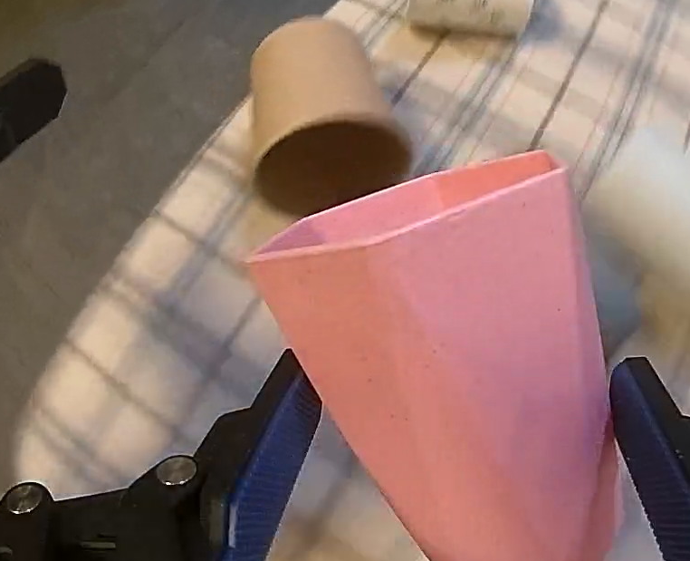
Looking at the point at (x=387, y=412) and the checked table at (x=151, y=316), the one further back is the checked table at (x=151, y=316).
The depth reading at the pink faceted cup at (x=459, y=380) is 85 millimetres.
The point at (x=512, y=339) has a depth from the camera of 85 millimetres.
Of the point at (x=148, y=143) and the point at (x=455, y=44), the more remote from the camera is the point at (x=148, y=143).
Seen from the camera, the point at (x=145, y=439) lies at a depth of 303 millimetres.
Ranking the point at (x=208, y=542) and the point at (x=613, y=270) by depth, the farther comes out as the point at (x=613, y=270).
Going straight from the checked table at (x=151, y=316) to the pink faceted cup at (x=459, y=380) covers 277 millimetres.
